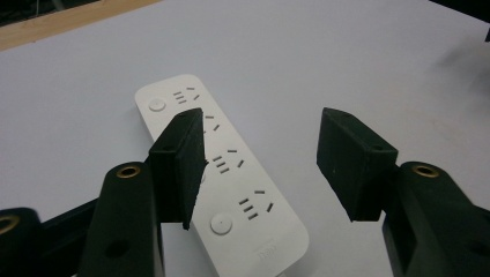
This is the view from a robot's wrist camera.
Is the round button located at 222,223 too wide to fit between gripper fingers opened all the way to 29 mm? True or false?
False.
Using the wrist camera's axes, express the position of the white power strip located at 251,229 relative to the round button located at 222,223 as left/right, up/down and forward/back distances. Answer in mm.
Right 20 mm, down 4 mm, back 0 mm.
